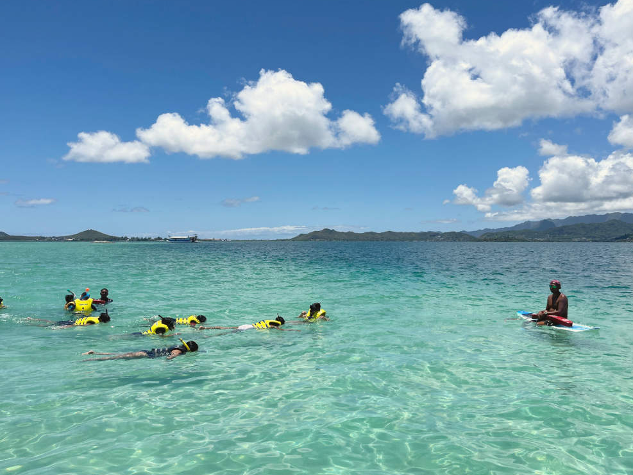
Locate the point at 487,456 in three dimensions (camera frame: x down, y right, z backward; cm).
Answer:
(459, 358, -742)

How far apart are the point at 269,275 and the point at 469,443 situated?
42.2m

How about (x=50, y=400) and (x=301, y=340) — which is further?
(x=301, y=340)

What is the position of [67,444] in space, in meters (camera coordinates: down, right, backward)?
(4.43, -5.32, -7.56)

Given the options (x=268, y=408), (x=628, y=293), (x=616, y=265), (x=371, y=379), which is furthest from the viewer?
(x=616, y=265)

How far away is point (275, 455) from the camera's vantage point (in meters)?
7.37

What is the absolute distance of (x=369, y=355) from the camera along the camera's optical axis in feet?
45.7

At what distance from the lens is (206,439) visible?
7862mm

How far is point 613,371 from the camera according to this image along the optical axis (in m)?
12.4

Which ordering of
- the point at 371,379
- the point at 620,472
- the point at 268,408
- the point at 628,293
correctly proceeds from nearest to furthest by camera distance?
the point at 620,472
the point at 268,408
the point at 371,379
the point at 628,293

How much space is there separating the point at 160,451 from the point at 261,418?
2398 mm

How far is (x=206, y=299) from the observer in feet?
91.9

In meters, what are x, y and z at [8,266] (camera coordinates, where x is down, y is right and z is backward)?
(4.92, -51.13, -58.54)

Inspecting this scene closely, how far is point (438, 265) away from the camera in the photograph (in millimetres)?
68069

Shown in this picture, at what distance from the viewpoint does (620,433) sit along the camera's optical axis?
8.38 meters

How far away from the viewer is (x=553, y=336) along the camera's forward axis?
17.2 meters

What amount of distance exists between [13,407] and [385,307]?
66.8ft

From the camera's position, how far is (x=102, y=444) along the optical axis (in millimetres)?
7621

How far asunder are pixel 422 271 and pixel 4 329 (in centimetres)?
4826

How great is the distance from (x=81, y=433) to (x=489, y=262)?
83738 mm

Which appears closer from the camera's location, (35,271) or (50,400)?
(50,400)

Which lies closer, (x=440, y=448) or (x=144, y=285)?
(x=440, y=448)

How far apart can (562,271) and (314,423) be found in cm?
6103
